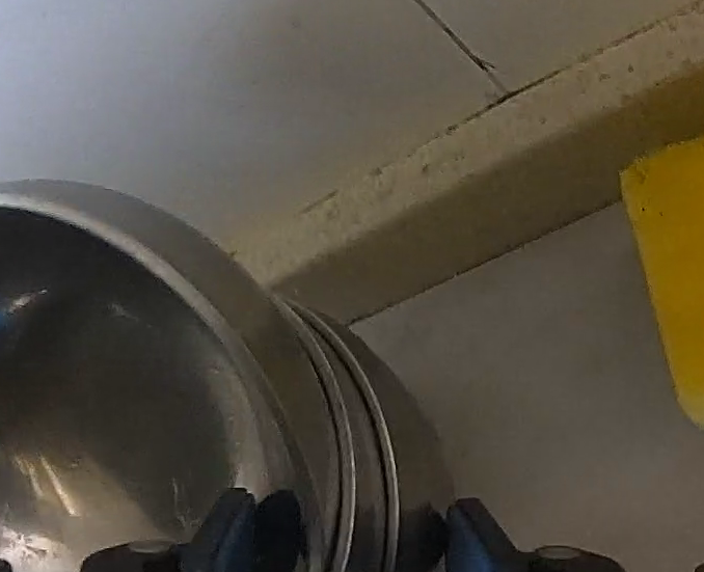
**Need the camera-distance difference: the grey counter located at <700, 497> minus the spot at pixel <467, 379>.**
Around -5.0 cm

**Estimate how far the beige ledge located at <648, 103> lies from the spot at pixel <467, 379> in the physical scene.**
Around 9.6 cm

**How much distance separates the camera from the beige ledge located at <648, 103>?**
Around 18.9 cm

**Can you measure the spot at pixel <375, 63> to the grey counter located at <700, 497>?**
Around 14.4 cm

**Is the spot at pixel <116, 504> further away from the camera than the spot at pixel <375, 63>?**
No

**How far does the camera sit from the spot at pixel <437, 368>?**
Around 23.2 cm

